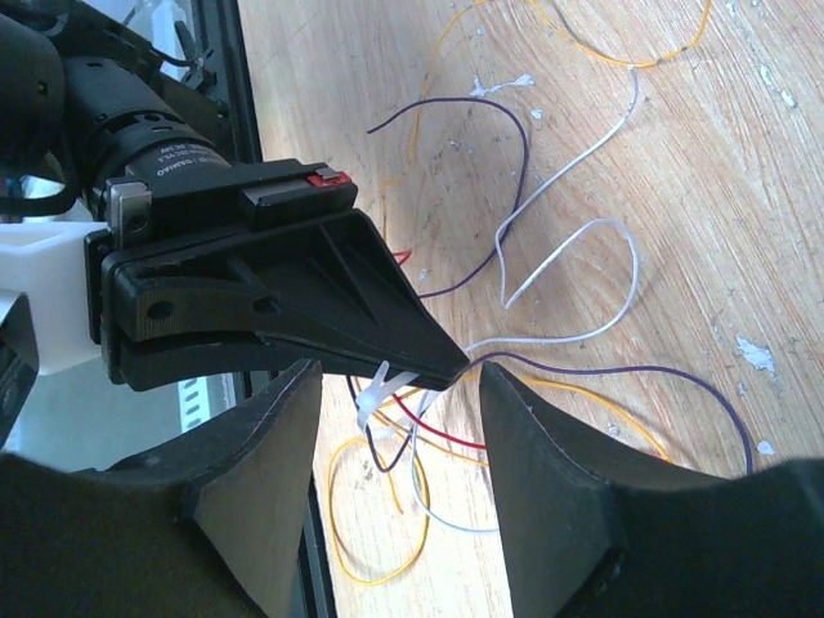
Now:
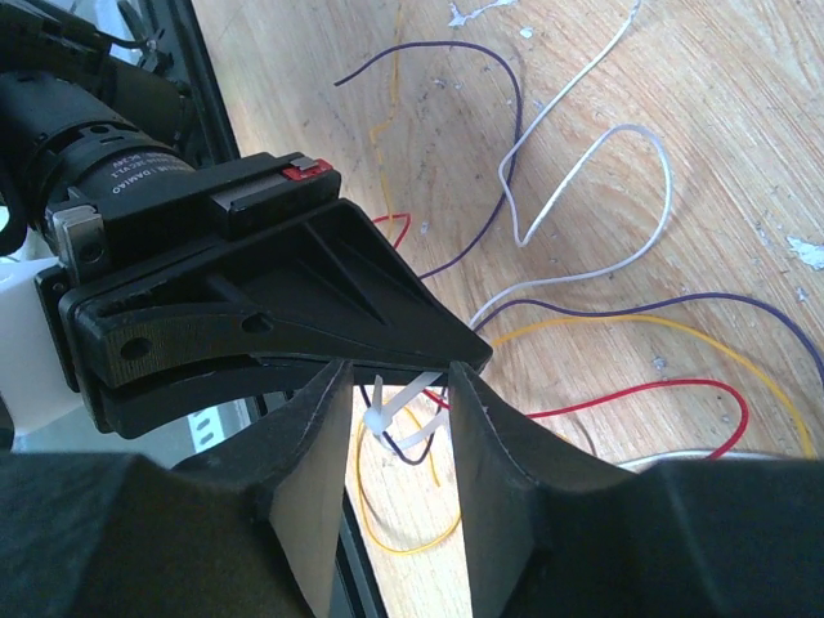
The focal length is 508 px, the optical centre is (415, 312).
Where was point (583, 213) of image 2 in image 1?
[565, 284]
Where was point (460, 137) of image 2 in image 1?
[466, 196]
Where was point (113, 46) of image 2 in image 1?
[164, 63]
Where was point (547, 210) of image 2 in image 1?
[534, 277]
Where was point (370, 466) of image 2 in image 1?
[342, 485]
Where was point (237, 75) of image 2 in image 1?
[273, 103]
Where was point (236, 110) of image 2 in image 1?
[268, 135]
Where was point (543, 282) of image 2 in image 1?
[521, 341]
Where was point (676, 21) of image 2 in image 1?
[666, 128]
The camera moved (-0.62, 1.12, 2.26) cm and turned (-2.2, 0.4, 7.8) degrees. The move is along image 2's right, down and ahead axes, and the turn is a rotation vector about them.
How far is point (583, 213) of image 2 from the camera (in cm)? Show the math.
Same point in image 1: (565, 284)
Lens distortion: small
Corrected for the turn = (565, 284) rotated by (2.2, -0.4, -7.8) degrees = (555, 245)
Disparity in y = 245 - 213 = 32 px
Pixels from centre = 245 - 312 = -67 px
Depth = (focal length * move down - pixels from centre * move ahead) / disparity = (508 * 1.12 - (-67) * 2.26) / 32 = (568.96 - (-151.42)) / 32 = 720.38 / 32 = 22.5 cm
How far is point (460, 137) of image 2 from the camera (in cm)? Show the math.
Same point in image 1: (466, 196)
Lens distortion: small
Corrected for the turn = (466, 196) rotated by (2.2, -0.4, -7.8) degrees = (445, 170)
Disparity in y = 170 - 137 = 33 px
Pixels from centre = 170 - 312 = -142 px
Depth = (focal length * move down - pixels from centre * move ahead) / disparity = (508 * 1.12 - (-142) * 2.26) / 33 = (568.96 - (-320.92)) / 33 = 889.88 / 33 = 27.0 cm
